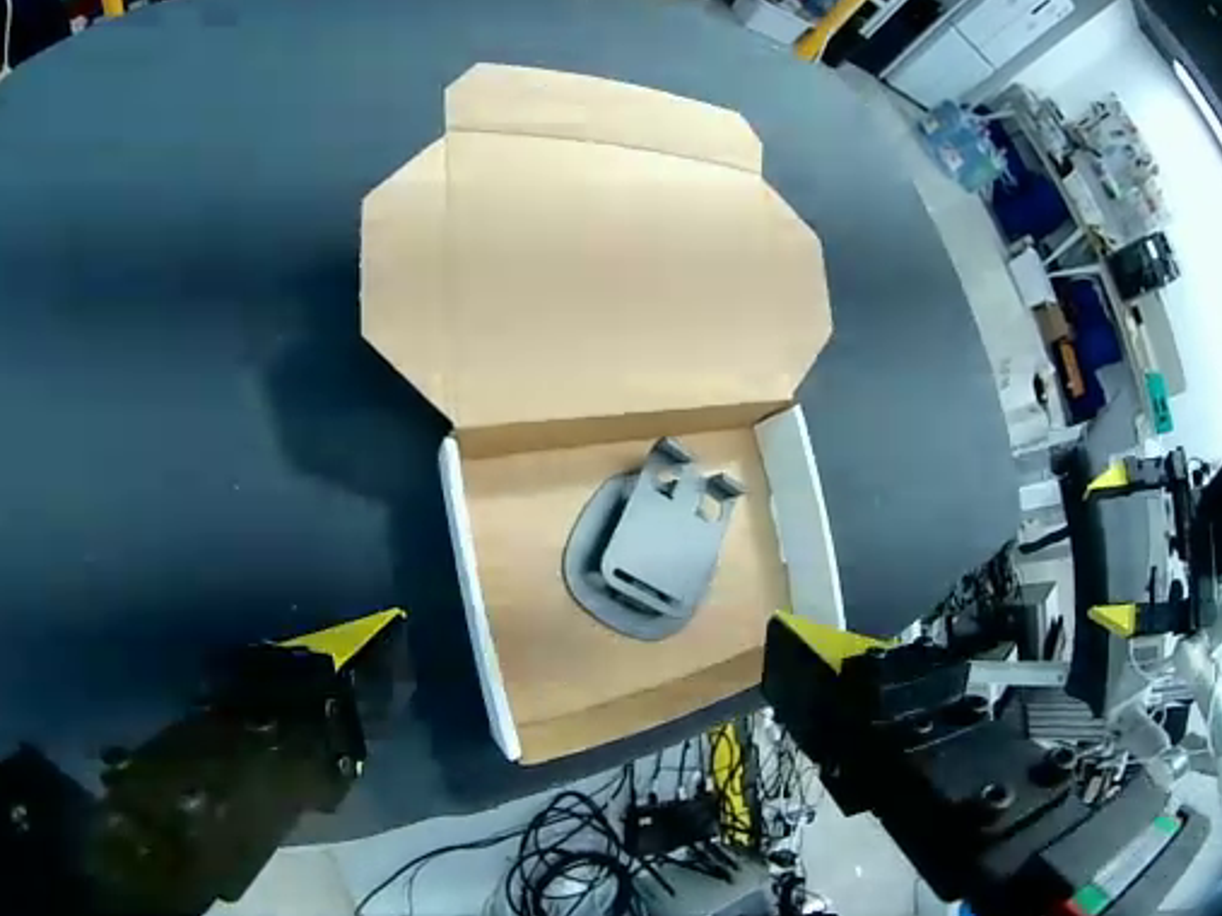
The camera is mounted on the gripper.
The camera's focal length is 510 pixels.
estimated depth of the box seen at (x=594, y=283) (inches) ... 9
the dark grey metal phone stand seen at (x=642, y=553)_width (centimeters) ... 7
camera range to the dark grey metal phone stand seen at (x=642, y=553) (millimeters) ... 241
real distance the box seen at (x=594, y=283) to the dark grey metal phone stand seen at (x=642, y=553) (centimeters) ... 13
